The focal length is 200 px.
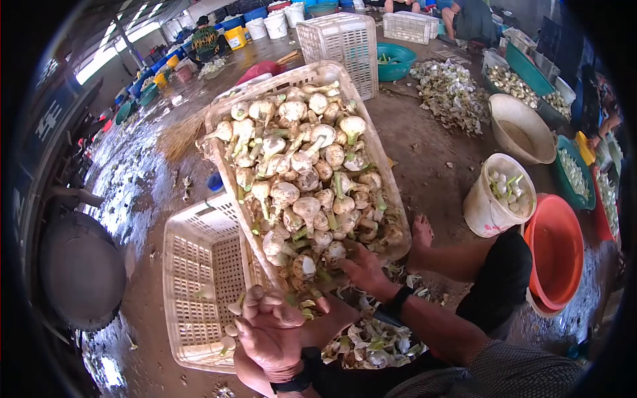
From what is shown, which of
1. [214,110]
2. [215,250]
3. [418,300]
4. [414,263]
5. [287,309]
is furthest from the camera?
[215,250]

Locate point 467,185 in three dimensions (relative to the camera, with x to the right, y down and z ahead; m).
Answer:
(0.666, -0.095, 0.779)

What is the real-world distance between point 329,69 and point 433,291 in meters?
0.794

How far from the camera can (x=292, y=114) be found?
1.294 feet

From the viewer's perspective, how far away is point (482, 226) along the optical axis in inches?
24.43

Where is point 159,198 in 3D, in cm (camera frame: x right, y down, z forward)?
(-118.4, -5.4, 110.2)

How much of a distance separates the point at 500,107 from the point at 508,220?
0.974 metres

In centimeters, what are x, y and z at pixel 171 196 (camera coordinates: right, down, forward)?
(-101.2, -6.3, 107.3)

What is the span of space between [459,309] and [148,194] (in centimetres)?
191.2

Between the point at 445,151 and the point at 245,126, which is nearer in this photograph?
the point at 245,126

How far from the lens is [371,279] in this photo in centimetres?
37.2

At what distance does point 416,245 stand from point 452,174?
446mm

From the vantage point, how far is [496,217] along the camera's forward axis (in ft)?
1.705

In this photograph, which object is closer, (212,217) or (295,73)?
(295,73)

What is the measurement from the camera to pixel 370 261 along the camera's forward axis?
395 mm

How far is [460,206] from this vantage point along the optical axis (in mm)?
749

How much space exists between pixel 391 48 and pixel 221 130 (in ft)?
5.206

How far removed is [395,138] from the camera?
3.044 feet

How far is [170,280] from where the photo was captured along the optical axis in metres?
0.504

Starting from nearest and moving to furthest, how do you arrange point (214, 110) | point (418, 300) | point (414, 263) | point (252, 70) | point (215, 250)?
point (418, 300) < point (214, 110) < point (414, 263) < point (215, 250) < point (252, 70)

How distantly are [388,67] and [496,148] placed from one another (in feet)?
2.836

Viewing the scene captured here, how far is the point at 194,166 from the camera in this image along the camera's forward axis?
1.156 meters

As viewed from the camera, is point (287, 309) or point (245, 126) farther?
point (245, 126)
